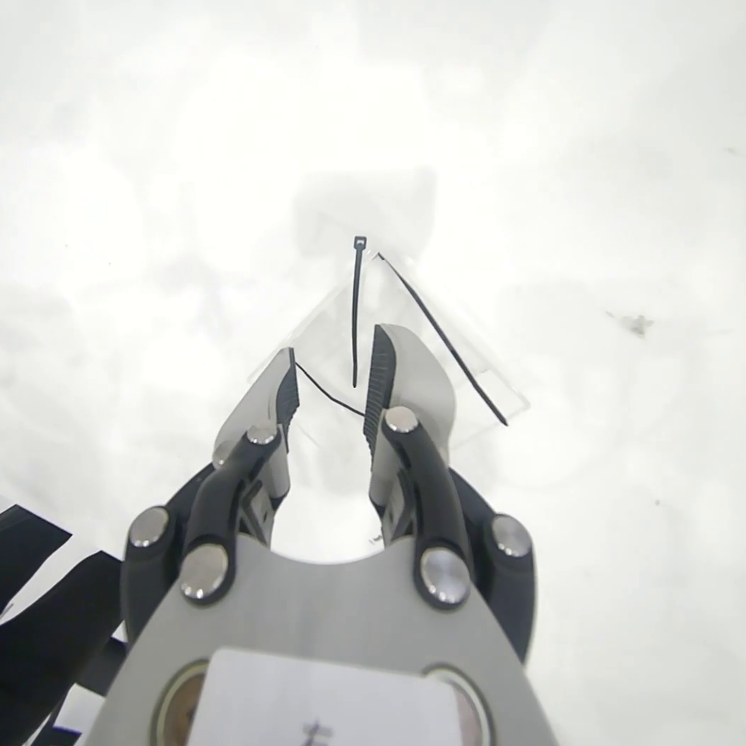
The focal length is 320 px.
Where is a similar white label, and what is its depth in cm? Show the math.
Pixel: (258, 698)
Endpoints: (200, 697), (455, 697)
Size in pixels = 455 − 200 = 255 px
Actual size ≈ 3.6 cm
Distance from the camera = focal length × actual size ÷ size in pixels = 320 × 3.6 ÷ 255 = 4.5 cm
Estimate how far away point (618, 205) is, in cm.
13.0
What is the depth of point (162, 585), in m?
0.06
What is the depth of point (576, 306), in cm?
14.7
